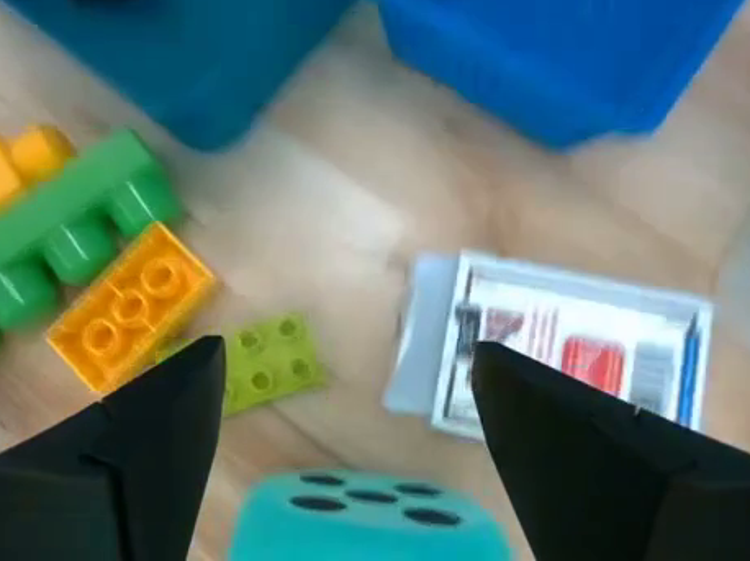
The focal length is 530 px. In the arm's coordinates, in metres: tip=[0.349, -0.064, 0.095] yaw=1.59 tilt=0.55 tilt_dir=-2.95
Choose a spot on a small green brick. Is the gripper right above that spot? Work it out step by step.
Small green brick: at (266, 362)
Where the gripper would land: (354, 364)
Gap right in the image ≈ -0.035 m
Gap up in the image ≈ 0.001 m
Image right, in the arm's axes = (cos(yaw), sin(yaw)) = (cos(1.59), sin(1.59)) = (-0.019, 1.000)
Image up, in the arm's axes = (-sin(yaw), cos(yaw)) = (-1.000, -0.019)
Move = gap right × image right + gap up × image up = -0.035 × (-0.019, 1.000) + 0.001 × (-1.000, -0.019) = (0.000, -0.035) m
Goal = tip + move = (0.349, -0.064) + (0.000, -0.035) = (0.349, -0.099) m
Length of the move = √(0.000² + (-0.035)²) = 0.035 m
Lined up (within 0.02 m)? 0.035 ≥ 0.02, so no
